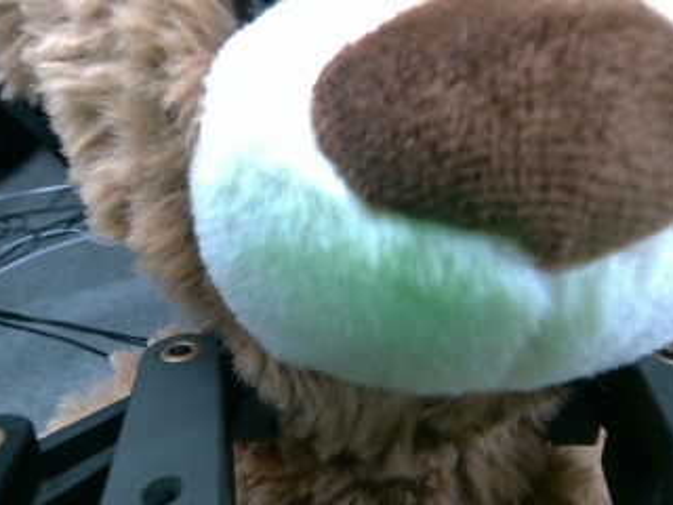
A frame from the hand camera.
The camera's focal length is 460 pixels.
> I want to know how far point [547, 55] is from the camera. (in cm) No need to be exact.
4
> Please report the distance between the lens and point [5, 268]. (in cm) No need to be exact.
172
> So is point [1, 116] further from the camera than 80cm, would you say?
yep
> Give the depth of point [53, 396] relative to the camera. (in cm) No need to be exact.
126
